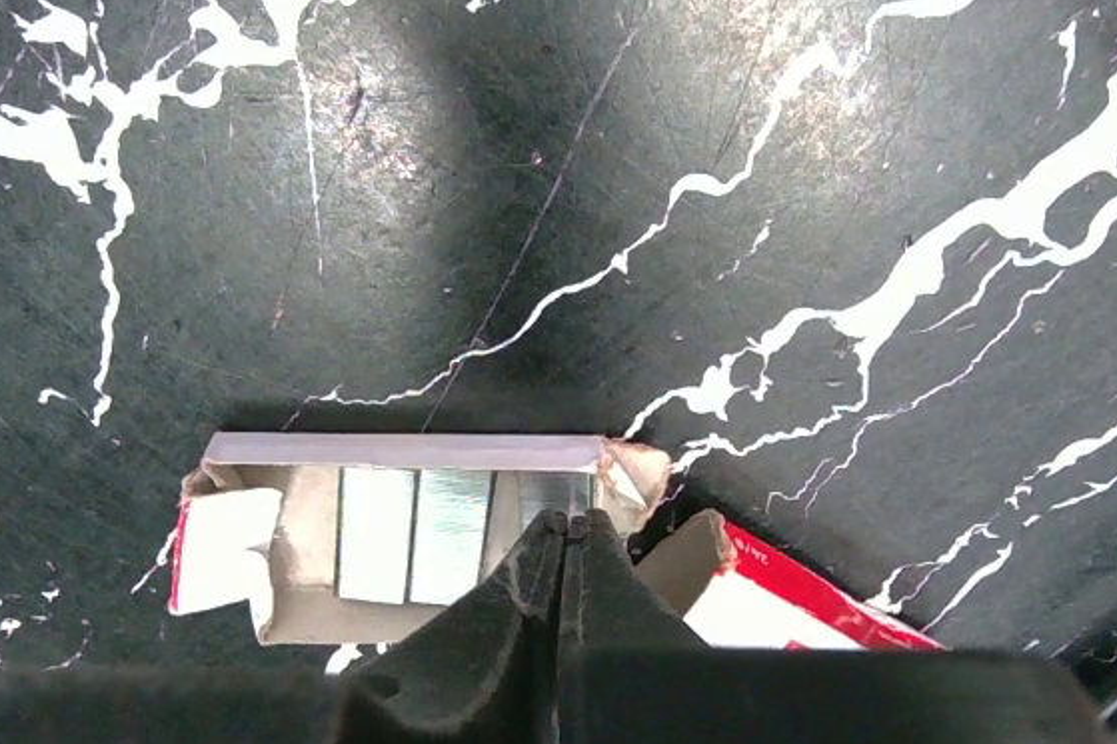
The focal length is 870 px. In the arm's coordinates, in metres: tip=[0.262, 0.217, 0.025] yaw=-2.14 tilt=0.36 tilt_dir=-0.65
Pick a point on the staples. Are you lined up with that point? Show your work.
Staples: at (452, 533)
Spot straight below the gripper: (565, 486)
Error right in the image ≈ -0.021 m
Error up in the image ≈ -0.006 m
Image right, in the arm's axes = (cos(yaw), sin(yaw)) = (cos(-2.14), sin(-2.14)) = (-0.539, -0.842)
Image up, in the arm's axes = (-sin(yaw), cos(yaw)) = (0.842, -0.539)
Move = error right · image right + error up · image up = -0.021 · (-0.539, -0.842) + (-0.006) · (0.842, -0.539) = (0.006, 0.021) m
New position = tip + move = (0.262, 0.217) + (0.006, 0.021) = (0.268, 0.238) m
Distance to move = √(0.006² + 0.021²) = 0.022 m
Lined up (within 0.02 m)? 0.022 ≥ 0.02, so no
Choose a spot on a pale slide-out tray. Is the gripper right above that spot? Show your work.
Pale slide-out tray: at (238, 547)
Spot straight below the gripper: (565, 486)
Error right in the image ≈ -0.058 m
Error up in the image ≈ -0.005 m
Image right, in the arm's axes = (cos(yaw), sin(yaw)) = (cos(-2.14), sin(-2.14)) = (-0.539, -0.842)
Image up, in the arm's axes = (-sin(yaw), cos(yaw)) = (0.842, -0.539)
Move = error right · image right + error up · image up = -0.058 · (-0.539, -0.842) + (-0.005) · (0.842, -0.539) = (0.027, 0.052) m
New position = tip + move = (0.262, 0.217) + (0.027, 0.052) = (0.289, 0.269) m
Distance to move = √(0.027² + 0.052²) = 0.059 m
Lined up (within 0.02 m)? 0.059 ≥ 0.02, so no
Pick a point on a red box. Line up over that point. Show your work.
Red box: at (802, 605)
Spot straight below the gripper: (565, 486)
Error right in the image ≈ 0.042 m
Error up in the image ≈ -0.016 m
Image right, in the arm's axes = (cos(yaw), sin(yaw)) = (cos(-2.14), sin(-2.14)) = (-0.539, -0.842)
Image up, in the arm's axes = (-sin(yaw), cos(yaw)) = (0.842, -0.539)
Move = error right · image right + error up · image up = 0.042 · (-0.539, -0.842) + (-0.016) · (0.842, -0.539) = (-0.036, -0.027) m
New position = tip + move = (0.262, 0.217) + (-0.036, -0.027) = (0.226, 0.190) m
Distance to move = √((-0.036)² + (-0.027)²) = 0.045 m
Lined up before moving (within 0.02 m)? 0.045 ≥ 0.02, so no
